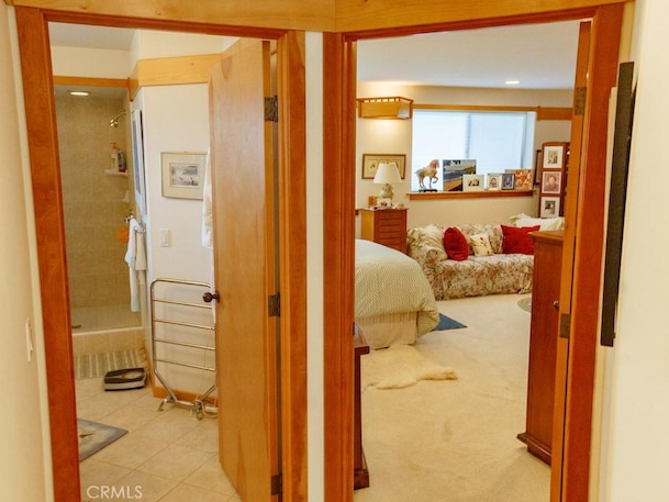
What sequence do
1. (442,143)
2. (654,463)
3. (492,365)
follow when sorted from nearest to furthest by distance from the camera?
(654,463) → (492,365) → (442,143)

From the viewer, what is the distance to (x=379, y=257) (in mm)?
4637

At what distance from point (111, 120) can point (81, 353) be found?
2369mm

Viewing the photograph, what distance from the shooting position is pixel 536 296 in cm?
294

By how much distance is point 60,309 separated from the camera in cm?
174

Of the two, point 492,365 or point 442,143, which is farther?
point 442,143

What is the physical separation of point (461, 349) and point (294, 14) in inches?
136

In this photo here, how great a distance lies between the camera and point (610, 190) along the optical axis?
23.6 inches

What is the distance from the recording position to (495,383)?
12.9 ft

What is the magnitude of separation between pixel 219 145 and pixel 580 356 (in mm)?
1764

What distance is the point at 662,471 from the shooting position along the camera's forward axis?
0.55 metres

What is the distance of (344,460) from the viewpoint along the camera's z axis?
2.19 meters

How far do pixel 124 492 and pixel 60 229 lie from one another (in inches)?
62.3

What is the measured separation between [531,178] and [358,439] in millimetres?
6188

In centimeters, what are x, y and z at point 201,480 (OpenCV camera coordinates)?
(-68, 118, 274)

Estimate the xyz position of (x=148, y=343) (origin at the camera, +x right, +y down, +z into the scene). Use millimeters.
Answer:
(-1443, 717, 4163)

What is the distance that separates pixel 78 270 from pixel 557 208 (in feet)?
20.1

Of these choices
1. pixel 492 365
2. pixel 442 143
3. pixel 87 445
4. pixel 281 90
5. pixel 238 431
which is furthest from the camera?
pixel 442 143

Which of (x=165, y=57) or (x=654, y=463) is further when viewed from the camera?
(x=165, y=57)

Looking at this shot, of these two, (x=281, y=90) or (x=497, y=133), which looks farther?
(x=497, y=133)

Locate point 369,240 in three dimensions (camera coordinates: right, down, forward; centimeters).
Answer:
(43, -14, 665)

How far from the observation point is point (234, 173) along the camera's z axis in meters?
2.35

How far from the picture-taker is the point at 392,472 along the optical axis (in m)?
2.82
